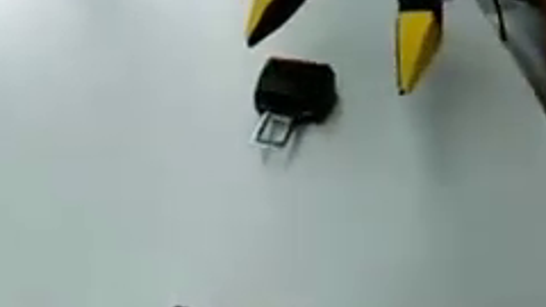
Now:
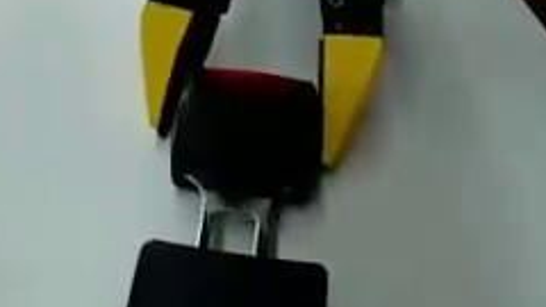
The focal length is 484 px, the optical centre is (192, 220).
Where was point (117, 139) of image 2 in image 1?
[174, 224]
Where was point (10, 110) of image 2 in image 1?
[101, 197]
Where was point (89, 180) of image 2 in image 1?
[152, 253]
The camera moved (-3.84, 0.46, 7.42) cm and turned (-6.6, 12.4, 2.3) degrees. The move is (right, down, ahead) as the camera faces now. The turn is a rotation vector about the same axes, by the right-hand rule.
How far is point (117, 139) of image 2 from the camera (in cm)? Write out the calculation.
Match in image 1: (174, 224)
Lens distortion: small
Without the rotation = (174, 224) rotated by (6.6, -12.4, -2.3) degrees = (65, 170)
Shift in x = 65 - 117 = -52 px
Pixels from centre = 65 - 192 = -127 px
Depth = (focal length * move right - pixels from centre * move ahead) / shift = (484 * (-3.84) - (-127) * 7.42) / (-52) = (-1858.56 - (-942.34)) / (-52) = -916.22 / (-52) = 17.6 cm
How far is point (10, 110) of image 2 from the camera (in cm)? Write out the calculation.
Match in image 1: (101, 197)
Lens distortion: too large to triangulate
Depth by eye ≈ 19.5 cm
